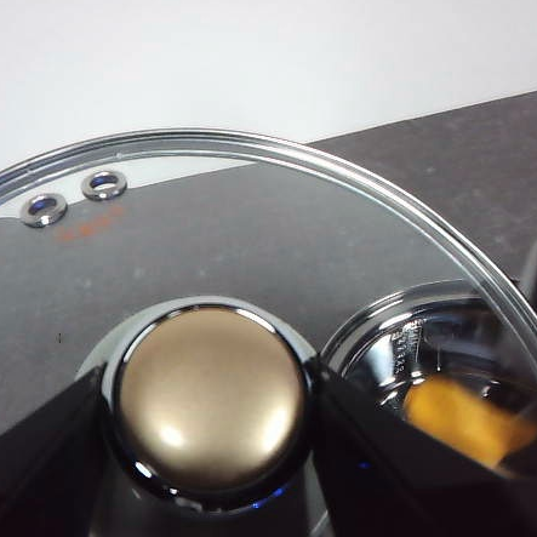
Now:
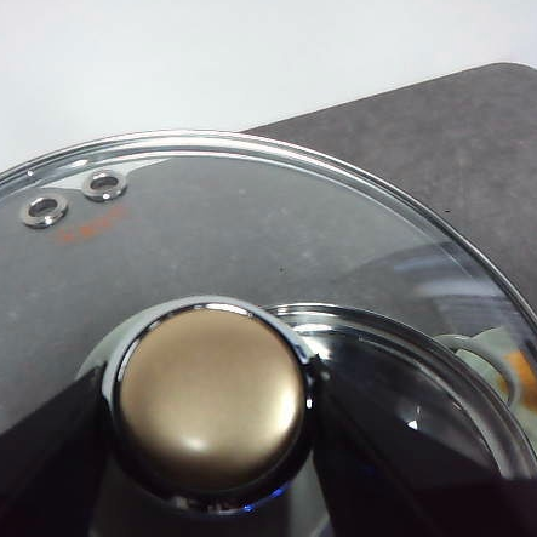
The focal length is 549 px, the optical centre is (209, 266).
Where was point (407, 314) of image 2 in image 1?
out of view
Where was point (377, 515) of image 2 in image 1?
on the gripper
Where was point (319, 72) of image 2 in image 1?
[525, 53]
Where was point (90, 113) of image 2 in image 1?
[280, 95]
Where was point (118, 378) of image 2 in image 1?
moved
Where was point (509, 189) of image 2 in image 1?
out of view
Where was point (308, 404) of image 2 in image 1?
moved
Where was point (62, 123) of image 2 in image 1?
[254, 104]
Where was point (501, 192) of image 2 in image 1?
out of view
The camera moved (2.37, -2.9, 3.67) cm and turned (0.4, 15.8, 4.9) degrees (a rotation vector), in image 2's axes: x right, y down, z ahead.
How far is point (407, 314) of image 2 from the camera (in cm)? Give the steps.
Same point in image 1: out of view, so can't triangulate
Depth by eye ≈ 18.2 cm
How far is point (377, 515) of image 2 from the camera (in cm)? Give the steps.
Same point in image 1: it moves with the camera, so can't triangulate
Depth by eye ≈ 8.7 cm
